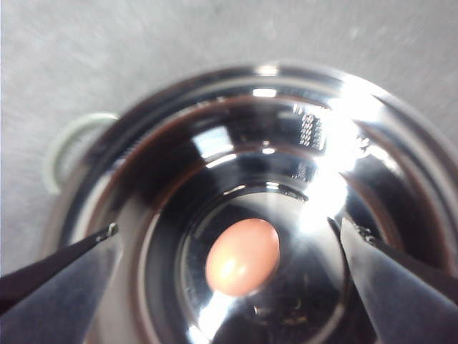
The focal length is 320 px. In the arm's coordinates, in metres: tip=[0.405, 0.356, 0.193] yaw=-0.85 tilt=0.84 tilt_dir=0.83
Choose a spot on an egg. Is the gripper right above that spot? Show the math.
Egg: at (242, 256)
Where the gripper would land: (247, 268)
Offset right in the picture ≈ -0.003 m
Offset up in the picture ≈ 0.007 m
Picture right, in the arm's axes = (cos(yaw), sin(yaw)) = (cos(-0.85), sin(-0.85)) = (0.660, -0.751)
Picture up, in the arm's axes = (-sin(yaw), cos(yaw)) = (0.751, 0.660)
Move = offset right × picture right + offset up × picture up = -0.003 × (0.660, -0.751) + 0.007 × (0.751, 0.660) = (0.003, 0.007) m
Target = tip + move = (0.405, 0.356) + (0.003, 0.007) = (0.408, 0.363) m
Distance to move = √(0.003² + 0.007²) = 0.008 m
Lined up (within 0.02 m)? 0.008 < 0.02, so yes
